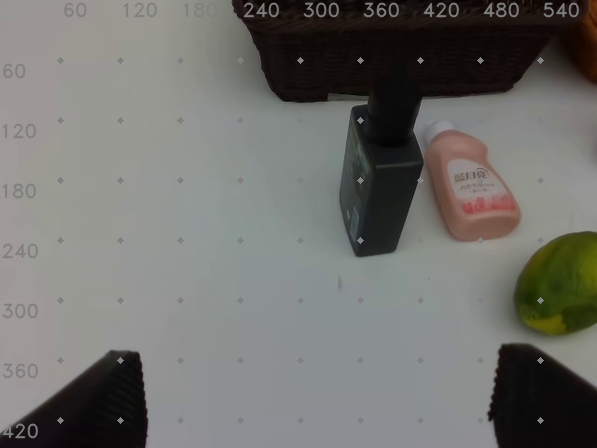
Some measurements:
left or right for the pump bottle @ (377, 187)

right

